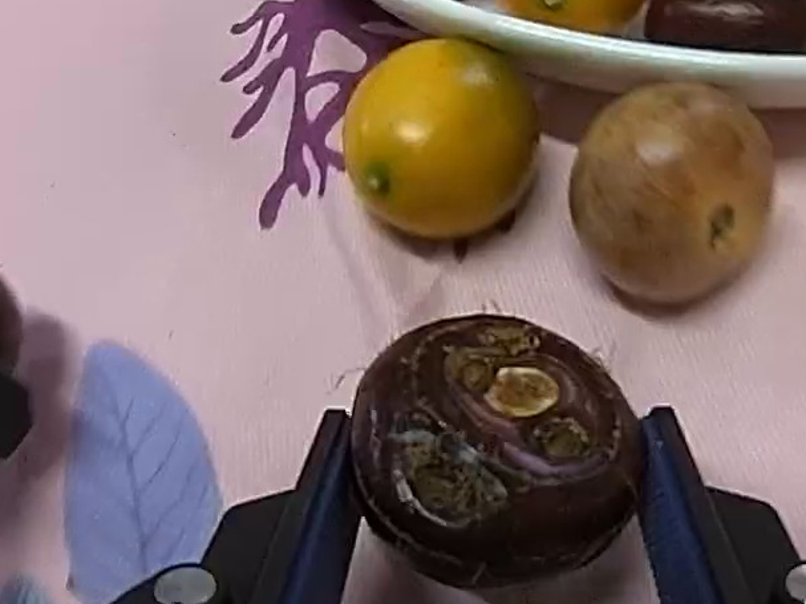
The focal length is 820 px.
**Which of the brown fruit at (673, 170) or the dark purple fruit at (497, 446) survives longer if the picture is cropped downward from its top?**
the dark purple fruit

**If a curtain were drawn across the photo starting from the right edge, would the brown fruit at (673, 170) be hidden before the centre is?**
yes

**Which direction, left or right, would a camera pan that heads toward the brown fruit at (673, 170)?**
right

**If rows were numbered upward starting from the bottom edge, which of the brown fruit at (673, 170) or the dark purple fruit at (497, 446) would be in a higher-numbered row?**
the brown fruit

